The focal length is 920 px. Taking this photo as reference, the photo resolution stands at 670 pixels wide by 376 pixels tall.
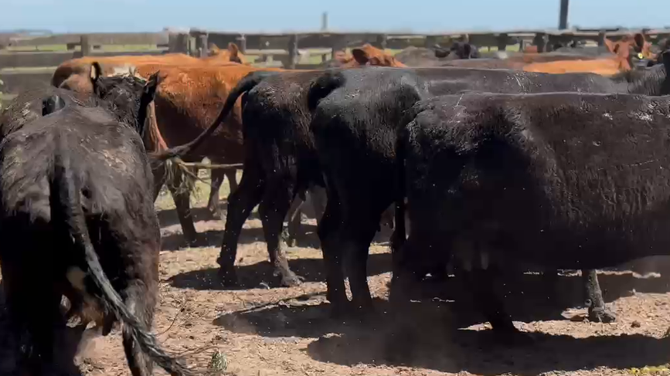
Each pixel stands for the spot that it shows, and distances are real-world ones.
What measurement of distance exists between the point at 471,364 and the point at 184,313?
2.15 metres

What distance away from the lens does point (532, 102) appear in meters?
5.53

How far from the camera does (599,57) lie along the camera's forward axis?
15.0 m

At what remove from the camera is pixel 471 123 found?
214 inches

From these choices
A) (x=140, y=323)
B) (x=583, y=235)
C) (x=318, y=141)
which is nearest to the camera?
(x=140, y=323)

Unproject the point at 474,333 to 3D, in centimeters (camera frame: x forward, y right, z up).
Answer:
(596, 90, -94)

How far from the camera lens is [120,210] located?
3.86 m

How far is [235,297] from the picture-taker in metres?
6.97

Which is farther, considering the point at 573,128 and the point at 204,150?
the point at 204,150

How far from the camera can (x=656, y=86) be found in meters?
7.50

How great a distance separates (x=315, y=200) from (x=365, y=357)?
4025 millimetres

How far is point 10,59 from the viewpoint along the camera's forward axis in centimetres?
1779

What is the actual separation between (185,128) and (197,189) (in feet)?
3.92

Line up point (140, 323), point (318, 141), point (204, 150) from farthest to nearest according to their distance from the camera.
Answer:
point (204, 150) → point (318, 141) → point (140, 323)

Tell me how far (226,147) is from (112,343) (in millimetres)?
3593

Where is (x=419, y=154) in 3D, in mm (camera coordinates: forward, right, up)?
(5472, 502, 198)

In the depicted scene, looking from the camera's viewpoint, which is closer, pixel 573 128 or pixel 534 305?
pixel 573 128

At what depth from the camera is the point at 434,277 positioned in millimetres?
7377

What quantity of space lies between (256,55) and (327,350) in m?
14.3

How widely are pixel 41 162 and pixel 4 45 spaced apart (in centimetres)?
1922

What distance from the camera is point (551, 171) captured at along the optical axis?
5328 mm

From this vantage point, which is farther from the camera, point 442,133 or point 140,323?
point 442,133

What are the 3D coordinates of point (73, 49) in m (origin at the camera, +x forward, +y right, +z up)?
(20.80, -5.96, 3.17)
